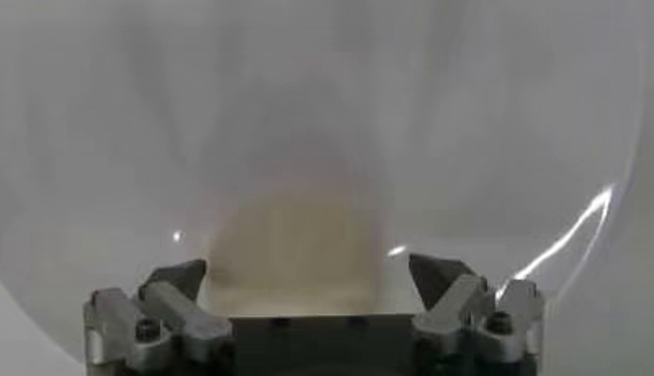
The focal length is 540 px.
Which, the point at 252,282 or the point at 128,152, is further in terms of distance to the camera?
the point at 252,282

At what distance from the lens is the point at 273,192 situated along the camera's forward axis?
26.1cm

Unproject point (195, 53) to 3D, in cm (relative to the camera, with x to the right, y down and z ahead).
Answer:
(-6.3, -6.4, 25.1)

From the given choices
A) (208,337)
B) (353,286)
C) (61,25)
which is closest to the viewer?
(208,337)

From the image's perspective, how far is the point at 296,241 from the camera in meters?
0.269

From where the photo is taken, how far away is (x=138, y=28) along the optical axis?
0.244 meters

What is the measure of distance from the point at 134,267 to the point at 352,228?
0.351 ft

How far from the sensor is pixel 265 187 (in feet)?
0.856

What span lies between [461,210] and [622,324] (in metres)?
0.108

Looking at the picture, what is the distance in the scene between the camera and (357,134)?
0.263 m

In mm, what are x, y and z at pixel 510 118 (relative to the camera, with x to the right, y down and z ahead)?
(89, -34, 267)

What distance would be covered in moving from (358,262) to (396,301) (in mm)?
32

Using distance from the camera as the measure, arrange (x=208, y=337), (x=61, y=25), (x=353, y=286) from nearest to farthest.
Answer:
(x=208, y=337) < (x=61, y=25) < (x=353, y=286)

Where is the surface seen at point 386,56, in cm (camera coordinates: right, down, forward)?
(2.9, -6.4, 26.0)

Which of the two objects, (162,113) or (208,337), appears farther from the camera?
(162,113)

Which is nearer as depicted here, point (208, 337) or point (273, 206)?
point (208, 337)

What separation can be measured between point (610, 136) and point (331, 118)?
0.134 metres

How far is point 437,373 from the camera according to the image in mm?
149

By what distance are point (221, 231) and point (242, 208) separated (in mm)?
16

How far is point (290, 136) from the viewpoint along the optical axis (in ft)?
0.853

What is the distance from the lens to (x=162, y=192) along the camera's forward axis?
0.256 m

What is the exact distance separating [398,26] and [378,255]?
0.367ft

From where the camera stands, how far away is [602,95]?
26.2cm
